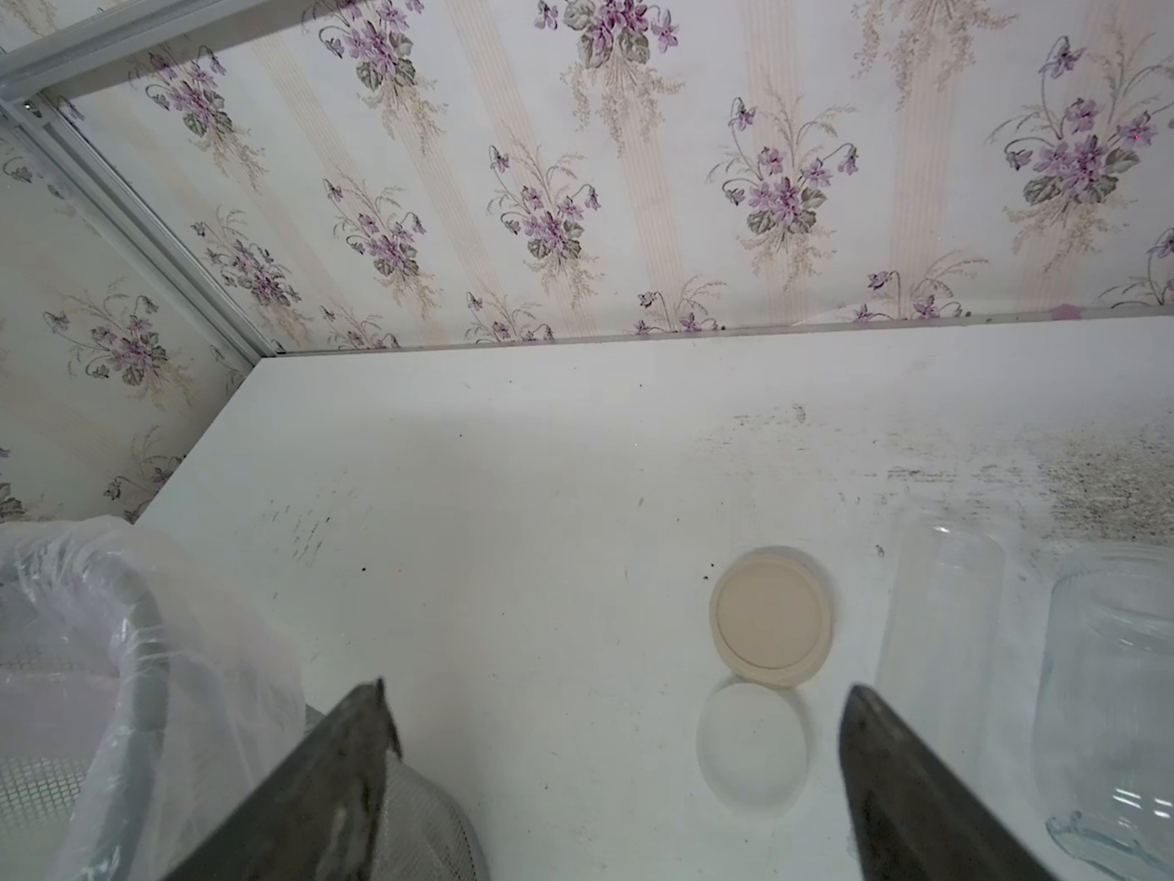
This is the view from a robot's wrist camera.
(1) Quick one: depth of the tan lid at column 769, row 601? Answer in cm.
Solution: 40.0 cm
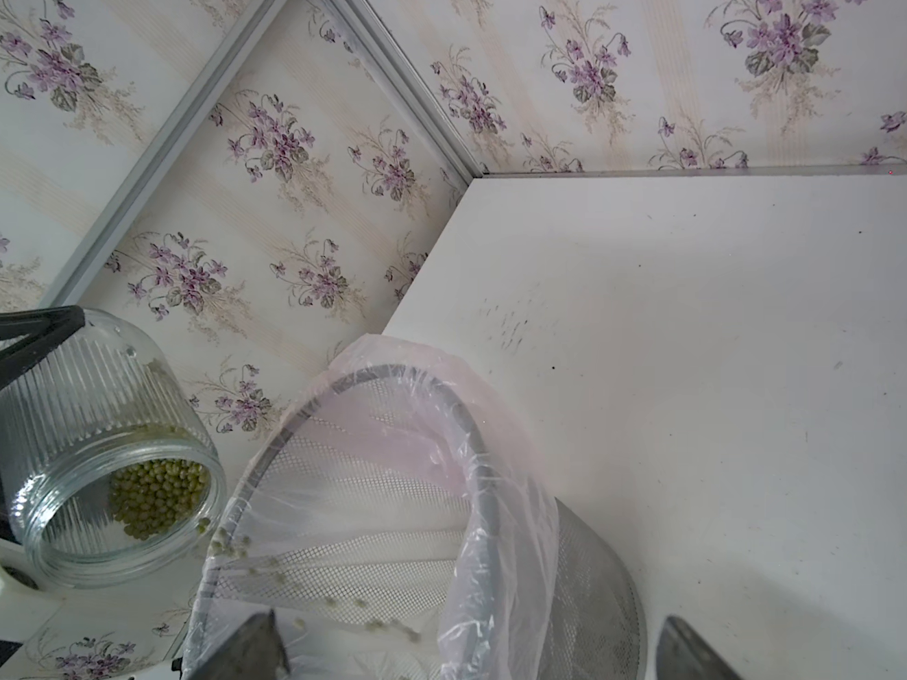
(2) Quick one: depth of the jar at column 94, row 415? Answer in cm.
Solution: 21.0 cm
